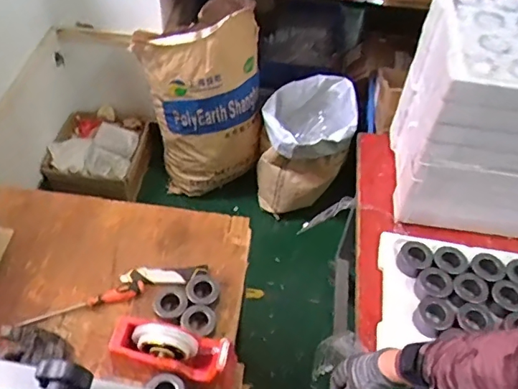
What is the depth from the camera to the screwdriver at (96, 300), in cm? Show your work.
Opposite edges: (15, 326), (145, 285)
Real size across the line of sight ≈ 24.9 cm
Size in the image = √((145 - 15)² + (326 - 285)²) = 136 px
Focal length ≈ 500 px
Depth = focal length · real size / size in the image = 500 · 24.9 / 136 = 91.5 cm
